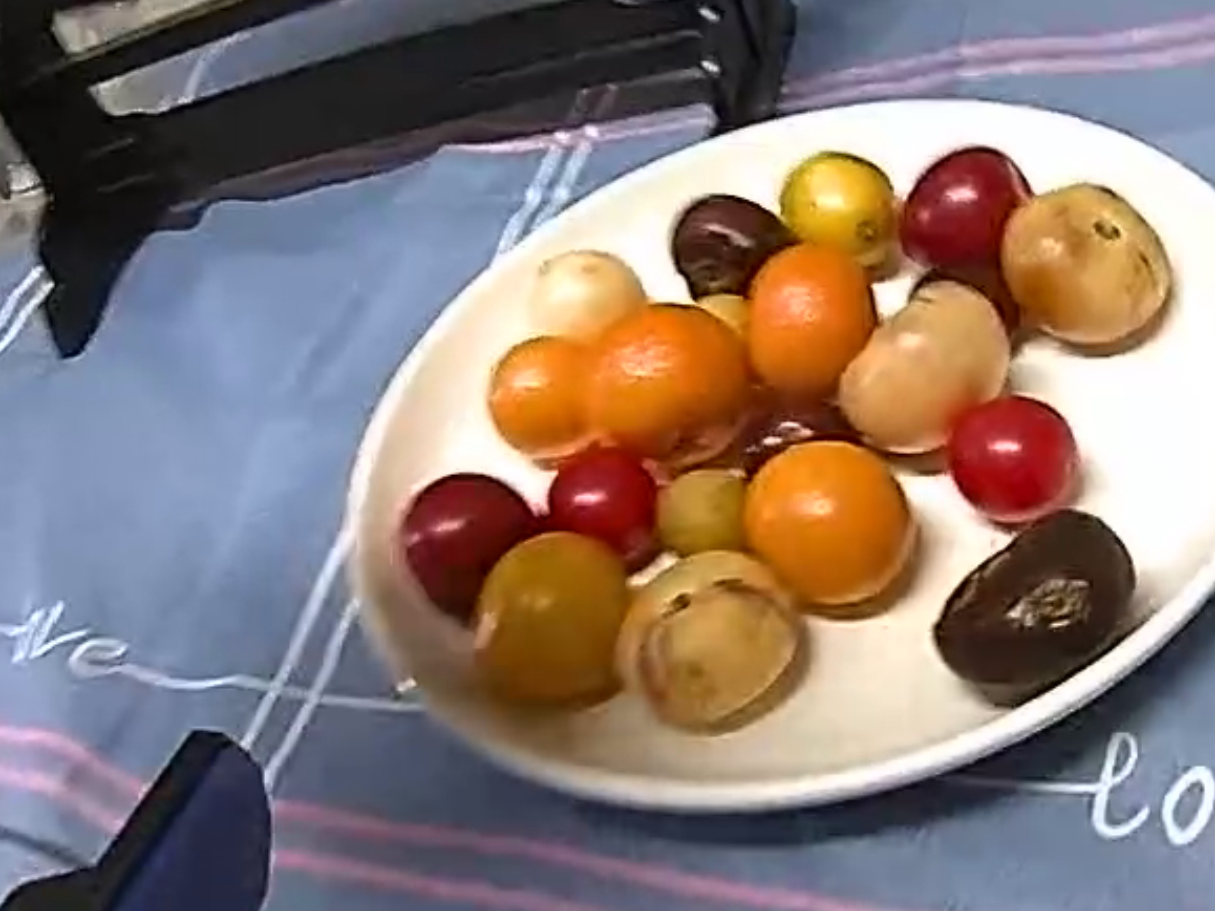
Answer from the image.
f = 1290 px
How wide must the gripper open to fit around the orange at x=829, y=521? 4.0 cm
